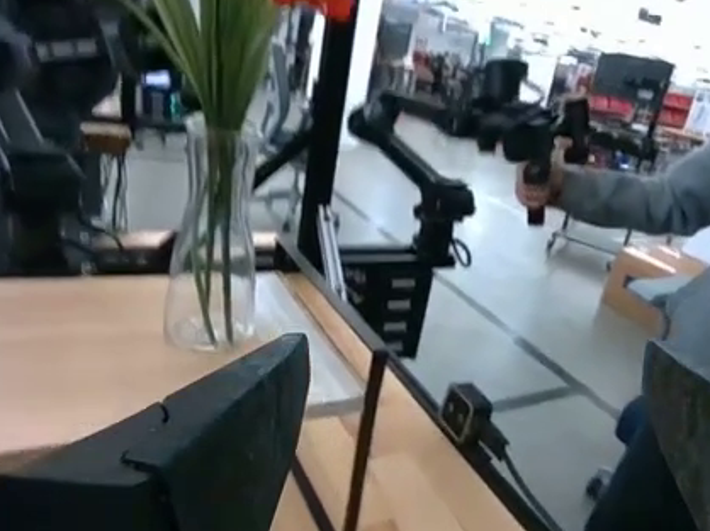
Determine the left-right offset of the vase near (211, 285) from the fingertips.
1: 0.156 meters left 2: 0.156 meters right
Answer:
1
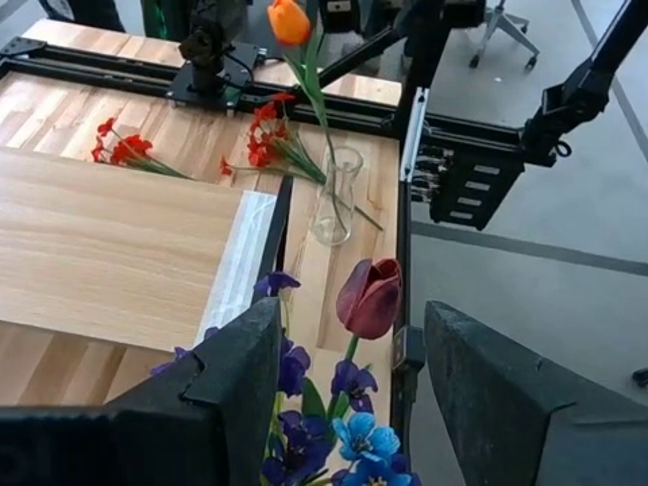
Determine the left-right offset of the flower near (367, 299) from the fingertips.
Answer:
0.016 meters right
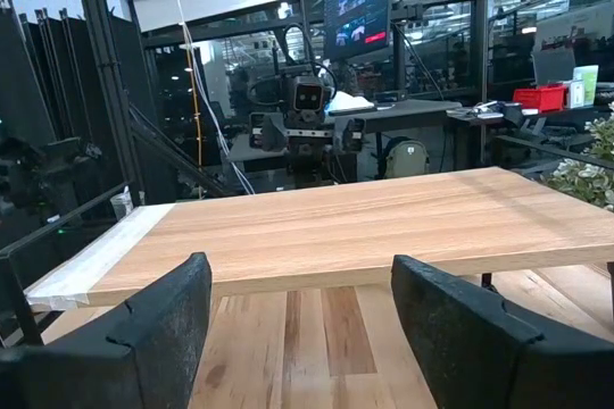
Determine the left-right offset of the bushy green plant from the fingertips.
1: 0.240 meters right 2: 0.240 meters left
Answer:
1
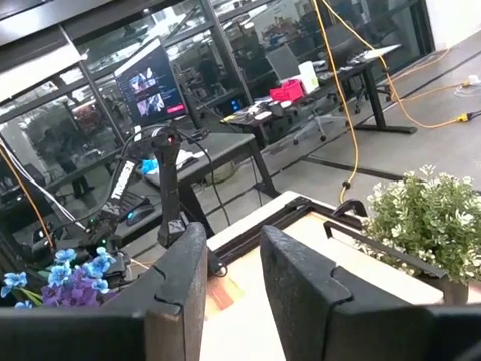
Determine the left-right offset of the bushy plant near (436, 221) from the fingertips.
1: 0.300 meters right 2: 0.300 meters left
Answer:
1
